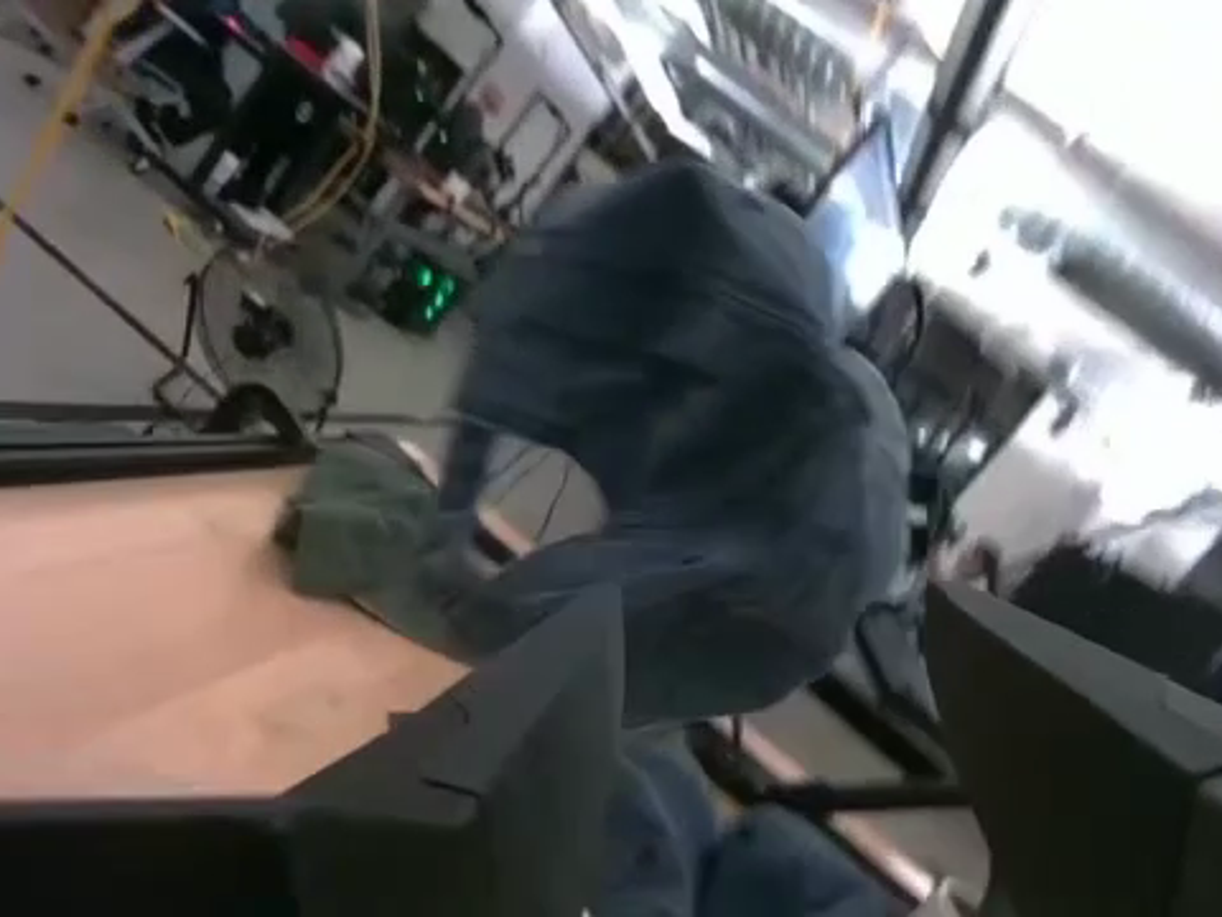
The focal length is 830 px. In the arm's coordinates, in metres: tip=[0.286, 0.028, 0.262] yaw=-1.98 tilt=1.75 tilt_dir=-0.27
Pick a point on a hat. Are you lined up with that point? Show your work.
Hat: at (683, 436)
Where the gripper would land if lowered vertically: below the picture
Error right in the picture ≈ -0.017 m
Error up in the picture ≈ 0.144 m
Picture right, in the arm's axes = (cos(yaw), sin(yaw)) = (cos(-1.98), sin(-1.98)) = (-0.398, -0.917)
Picture up, in the arm's axes = (-sin(yaw), cos(yaw)) = (0.917, -0.398)
Move = error right × picture right + error up × picture up = -0.017 × (-0.398, -0.917) + 0.144 × (0.917, -0.398) = (0.139, -0.042) m
Goal = tip + move = (0.286, 0.028) + (0.139, -0.042) = (0.425, -0.014) m
Distance to move = √(0.139² + (-0.042)²) = 0.145 m
Lined up (within 0.02 m)? 0.145 ≥ 0.02, so no
